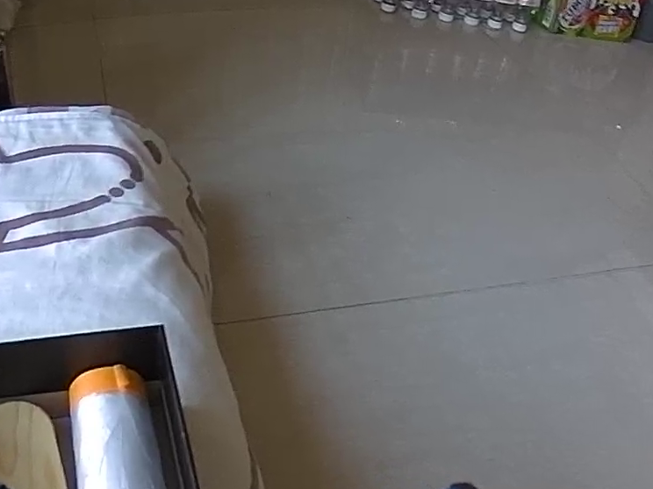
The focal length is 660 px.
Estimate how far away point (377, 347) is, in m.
0.642
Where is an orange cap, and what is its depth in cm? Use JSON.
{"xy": [111, 379], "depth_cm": 33.3}
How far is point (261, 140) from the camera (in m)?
0.873
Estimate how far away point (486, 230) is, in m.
0.779
